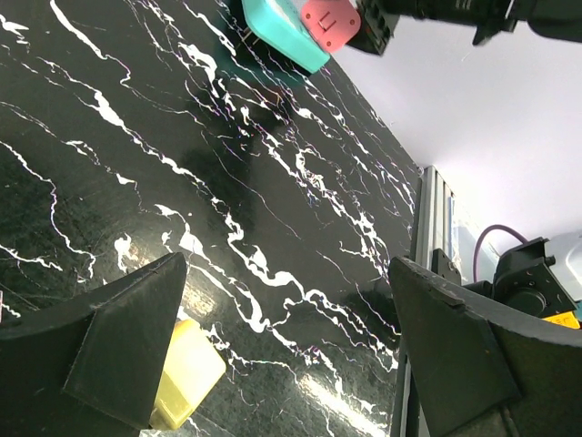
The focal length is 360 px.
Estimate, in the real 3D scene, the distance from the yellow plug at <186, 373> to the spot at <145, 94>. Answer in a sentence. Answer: They're about 20.8 cm apart.
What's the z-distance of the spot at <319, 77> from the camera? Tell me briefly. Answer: Depth: 49.2 cm.
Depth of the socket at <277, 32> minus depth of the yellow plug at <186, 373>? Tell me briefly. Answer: Close to 19.9 cm.
